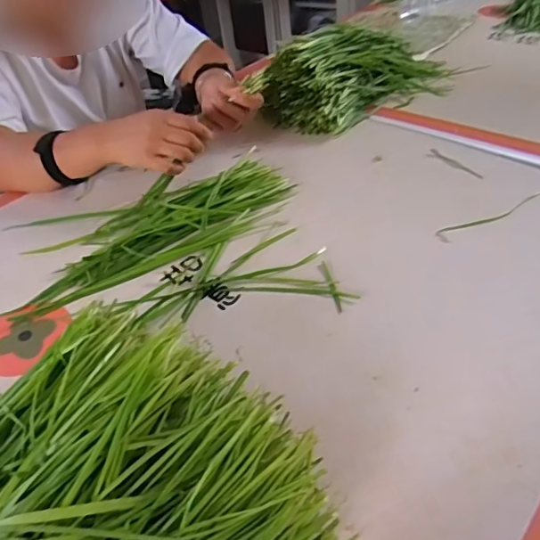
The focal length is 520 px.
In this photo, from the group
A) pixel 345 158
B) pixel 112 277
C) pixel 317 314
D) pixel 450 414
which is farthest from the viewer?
pixel 345 158

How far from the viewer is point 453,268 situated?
21.55 inches

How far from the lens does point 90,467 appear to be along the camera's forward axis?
1.129 feet

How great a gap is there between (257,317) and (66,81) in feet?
2.188

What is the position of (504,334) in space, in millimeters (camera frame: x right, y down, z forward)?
(217, 60, 478)

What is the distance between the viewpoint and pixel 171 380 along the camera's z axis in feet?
1.253

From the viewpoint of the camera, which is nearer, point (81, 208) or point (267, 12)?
point (81, 208)

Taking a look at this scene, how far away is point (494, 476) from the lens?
0.382 m

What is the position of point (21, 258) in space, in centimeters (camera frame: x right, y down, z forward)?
(-30.2, -1.4, 62.8)

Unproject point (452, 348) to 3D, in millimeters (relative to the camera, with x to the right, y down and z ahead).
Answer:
(168, 73, 475)

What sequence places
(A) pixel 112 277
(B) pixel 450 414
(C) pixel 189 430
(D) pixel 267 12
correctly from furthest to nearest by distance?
(D) pixel 267 12
(A) pixel 112 277
(B) pixel 450 414
(C) pixel 189 430

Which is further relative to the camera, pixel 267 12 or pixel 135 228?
pixel 267 12

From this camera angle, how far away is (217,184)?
0.663 m

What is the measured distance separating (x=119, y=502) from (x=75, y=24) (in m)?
0.864

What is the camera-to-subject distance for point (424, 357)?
468mm

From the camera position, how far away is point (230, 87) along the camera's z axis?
727mm

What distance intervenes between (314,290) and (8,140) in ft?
1.732

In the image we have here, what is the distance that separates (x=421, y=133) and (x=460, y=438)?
18.88 inches

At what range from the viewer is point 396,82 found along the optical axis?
0.850 m

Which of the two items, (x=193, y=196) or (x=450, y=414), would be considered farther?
(x=193, y=196)

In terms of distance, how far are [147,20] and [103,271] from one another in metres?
0.574

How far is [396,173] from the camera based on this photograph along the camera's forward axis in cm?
68.5
